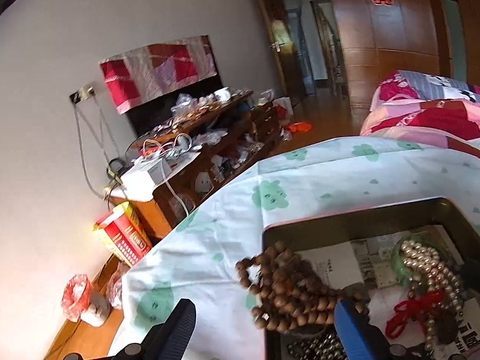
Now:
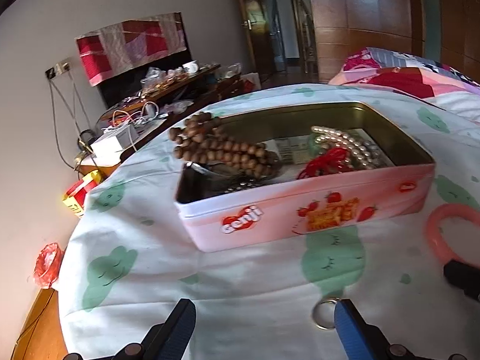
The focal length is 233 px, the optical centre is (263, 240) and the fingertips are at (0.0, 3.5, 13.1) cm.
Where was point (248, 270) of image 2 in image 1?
out of view
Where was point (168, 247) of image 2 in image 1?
out of view
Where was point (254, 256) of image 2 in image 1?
out of view
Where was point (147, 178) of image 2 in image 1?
[200, 287]
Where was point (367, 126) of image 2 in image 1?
[447, 221]
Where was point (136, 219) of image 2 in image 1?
[198, 356]
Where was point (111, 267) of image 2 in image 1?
out of view
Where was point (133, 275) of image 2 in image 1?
out of view
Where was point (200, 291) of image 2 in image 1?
out of view
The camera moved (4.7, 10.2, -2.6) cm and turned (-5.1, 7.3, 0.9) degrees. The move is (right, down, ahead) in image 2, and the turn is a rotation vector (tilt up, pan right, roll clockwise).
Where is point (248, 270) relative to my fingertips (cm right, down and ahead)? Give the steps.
Match in image 1: out of view, so can't triangulate
Estimated depth ~ 15.6 cm
Right of the camera = (x - centre x) * depth / focal length = (248 - 263) * 15.6 / 233 = -1.0 cm
Down from the camera = (y - centre y) * depth / focal length = (270 - 240) * 15.6 / 233 = 2.0 cm
Offset = (right, down, depth) - fingertips = (-1.0, 2.0, 15.6) - (0.0, 3.5, 13.1) = (-1.0, -1.5, 2.5) cm
If I closed now, would that point be between the fingertips? no
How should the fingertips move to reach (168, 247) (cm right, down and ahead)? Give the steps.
Match in image 1: out of view, so can't triangulate
Estimated depth ~ 17.3 cm
Right of the camera ~ -7.5 cm
Down from the camera ~ 0.6 cm
Offset = (right, down, depth) - fingertips = (-7.5, 0.6, 17.3) - (0.0, 3.5, 13.1) = (-7.5, -2.9, 4.2) cm
If I closed now, would that point be between the fingertips? no
